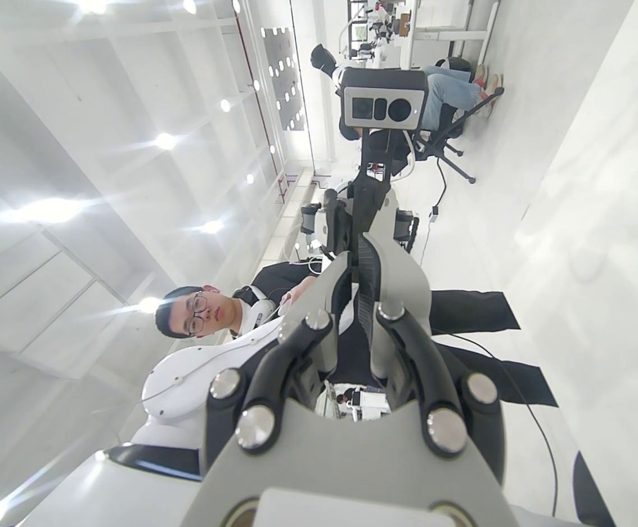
From this vantage point, how far off is point (285, 64)? Tell me briefly.
Answer: By my estimate, point (285, 64) is 17.1ft from the camera.
From this vantage point, how far off is point (203, 184)? Tell me briefly.
Answer: By my estimate, point (203, 184) is 14.1ft from the camera.
From this vantage point, how far off is point (165, 219)? Tell me briefly.
Answer: By my estimate, point (165, 219) is 12.5ft from the camera.
From this vantage point, how far off is point (86, 174)? Tell me briefly.
Answer: By my estimate, point (86, 174) is 9.9ft from the camera.
From this vantage point, how far off is point (156, 228)? Tell me briefly.
Answer: By my estimate, point (156, 228) is 12.2ft from the camera.
